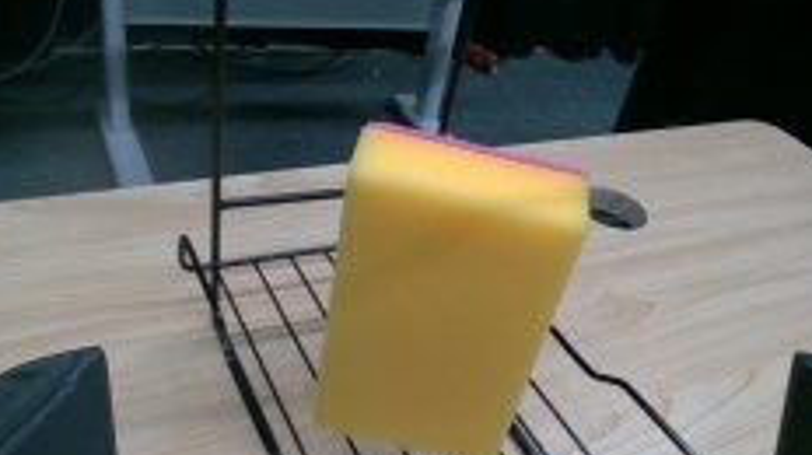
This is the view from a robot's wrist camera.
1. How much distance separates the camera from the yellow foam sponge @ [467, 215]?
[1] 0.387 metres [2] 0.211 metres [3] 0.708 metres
[2]
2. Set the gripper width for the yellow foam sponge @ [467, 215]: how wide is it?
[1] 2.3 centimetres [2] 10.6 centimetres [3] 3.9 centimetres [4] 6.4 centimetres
[4]
